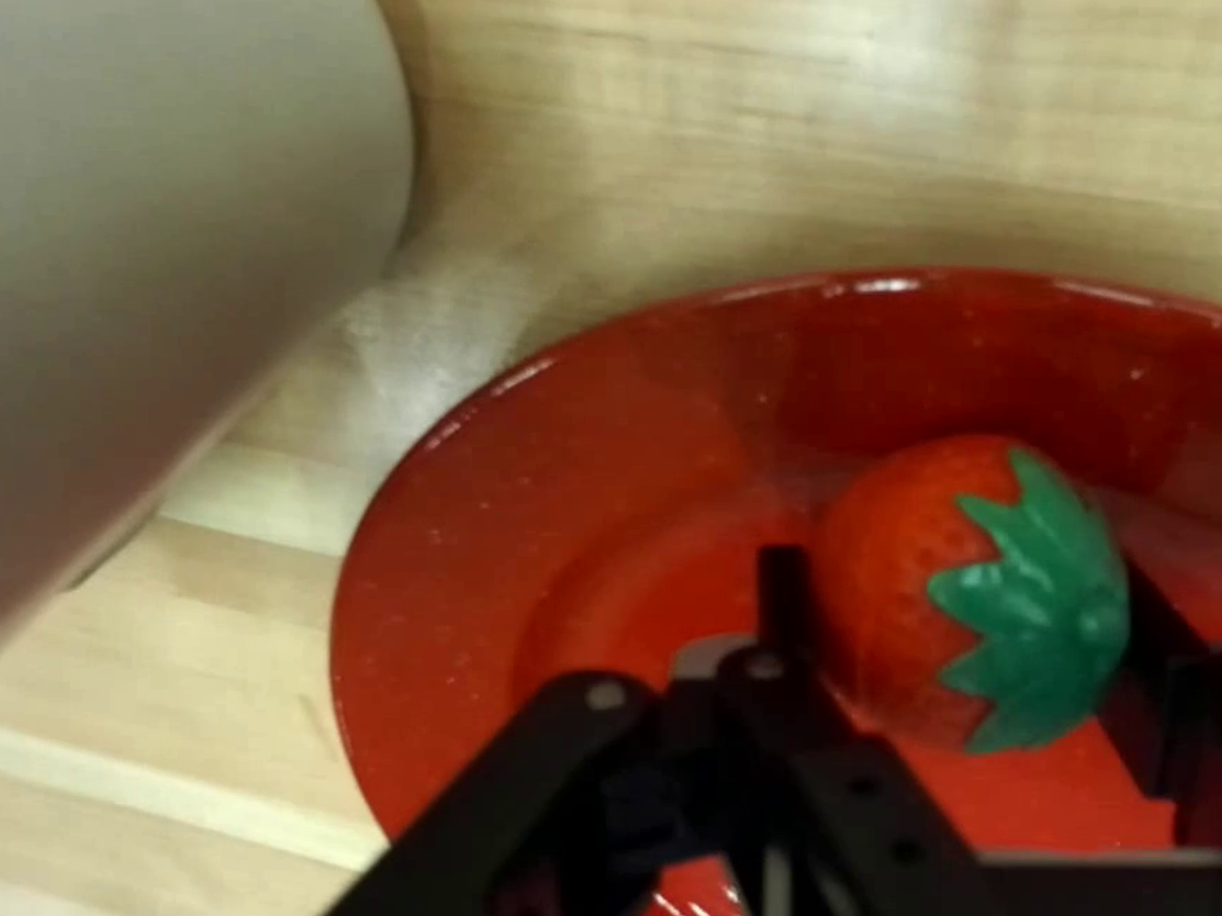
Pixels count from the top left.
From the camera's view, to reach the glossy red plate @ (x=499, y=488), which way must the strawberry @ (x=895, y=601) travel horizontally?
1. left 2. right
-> 1. left
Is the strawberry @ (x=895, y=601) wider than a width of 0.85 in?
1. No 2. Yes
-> 2. Yes
